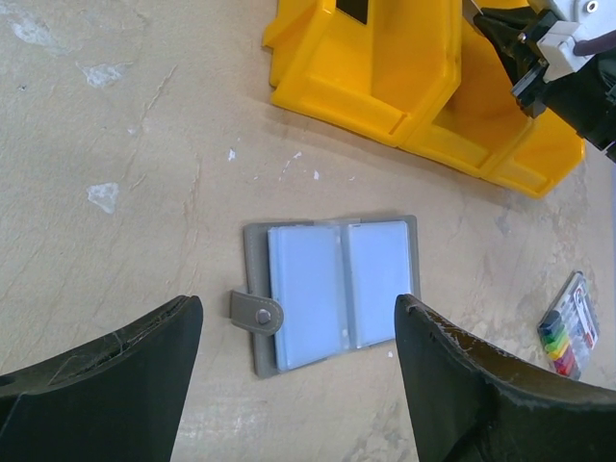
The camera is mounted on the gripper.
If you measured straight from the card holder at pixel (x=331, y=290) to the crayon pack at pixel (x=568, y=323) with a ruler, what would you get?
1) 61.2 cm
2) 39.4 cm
2
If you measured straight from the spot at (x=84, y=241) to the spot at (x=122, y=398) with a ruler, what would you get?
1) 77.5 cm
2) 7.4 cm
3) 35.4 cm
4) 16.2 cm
4
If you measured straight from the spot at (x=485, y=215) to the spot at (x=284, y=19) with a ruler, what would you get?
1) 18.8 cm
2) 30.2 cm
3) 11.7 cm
2
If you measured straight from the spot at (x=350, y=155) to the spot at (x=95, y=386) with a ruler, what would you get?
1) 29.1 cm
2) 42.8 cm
1
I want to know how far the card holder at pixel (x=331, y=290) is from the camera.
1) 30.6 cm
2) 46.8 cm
1
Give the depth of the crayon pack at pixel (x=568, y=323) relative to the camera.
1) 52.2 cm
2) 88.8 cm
1
